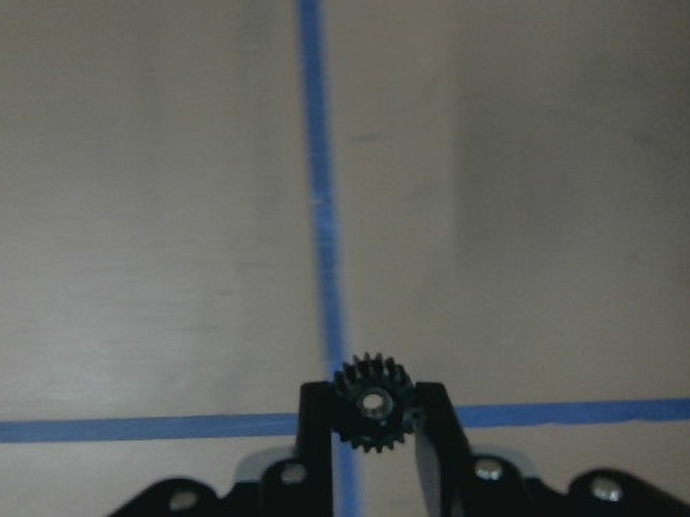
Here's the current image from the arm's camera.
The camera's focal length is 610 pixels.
[request] Guess how far the small dark toothed bearing gear is from the lens.
A: 93 millimetres
B: 230 millimetres
C: 146 millimetres
D: 59 millimetres
[reply] C: 146 millimetres
[request] open gripper how much for the small dark toothed bearing gear? Report lengths in mm.
[reply] 18 millimetres.
